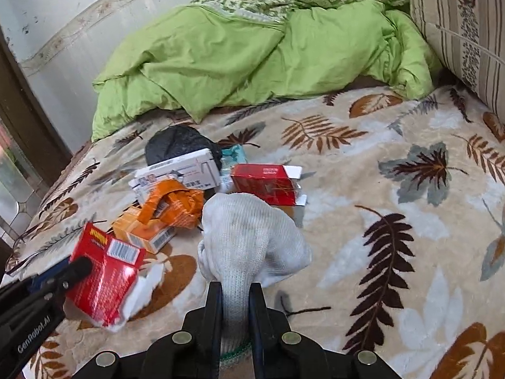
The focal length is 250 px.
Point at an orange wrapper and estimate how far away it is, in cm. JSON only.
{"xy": [171, 202], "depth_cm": 26.5}
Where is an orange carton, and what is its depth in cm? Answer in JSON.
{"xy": [151, 235], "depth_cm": 30.7}
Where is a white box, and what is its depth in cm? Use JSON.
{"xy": [196, 169], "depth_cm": 31.0}
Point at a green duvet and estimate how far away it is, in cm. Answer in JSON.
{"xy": [246, 43], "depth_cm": 50.4}
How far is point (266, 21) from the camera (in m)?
0.473
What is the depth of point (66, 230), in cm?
43.5
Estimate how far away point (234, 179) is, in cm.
30.6
